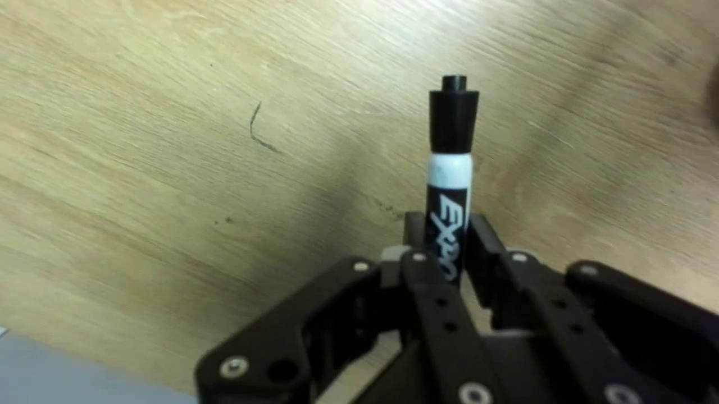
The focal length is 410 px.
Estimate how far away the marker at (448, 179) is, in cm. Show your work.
Actual span ≈ 1.6 cm
Opposite edges: (428, 178), (471, 181)
Span in the image = sqrt((471 - 428)^2 + (181 - 178)^2) = 43 px
Distance = focal length * actual span / span in the image = 410 * 1.6 / 43 = 15.3 cm
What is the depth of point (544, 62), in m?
0.29
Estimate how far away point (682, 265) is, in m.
0.34
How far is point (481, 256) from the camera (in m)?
0.15
